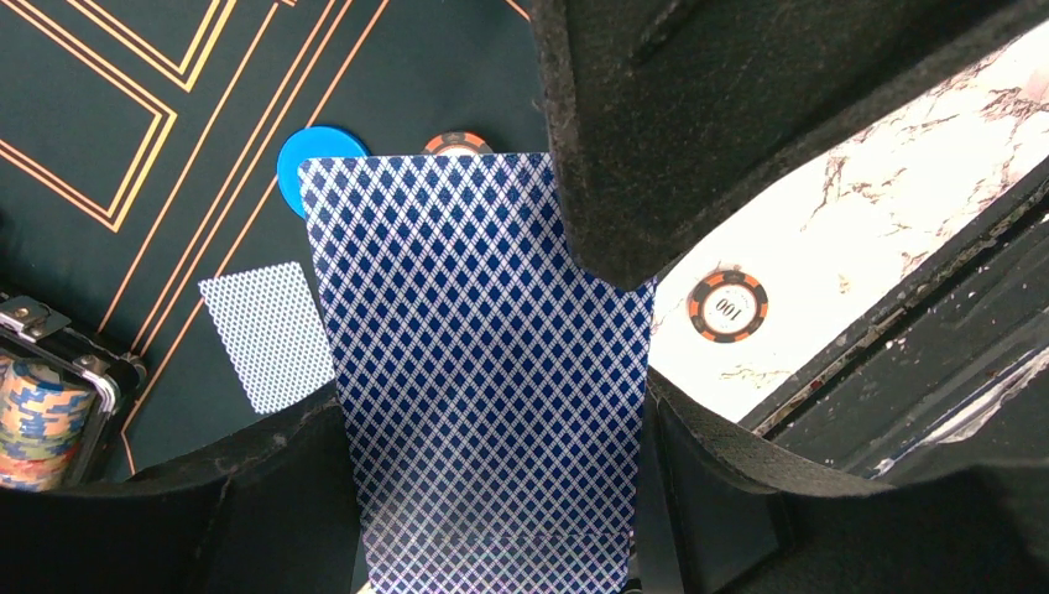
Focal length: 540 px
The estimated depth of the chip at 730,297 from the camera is 10.9 inches.
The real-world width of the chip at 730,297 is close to 1.6 inches.
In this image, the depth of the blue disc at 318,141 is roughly 10.3 inches.
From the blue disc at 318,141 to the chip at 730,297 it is 8.7 inches.
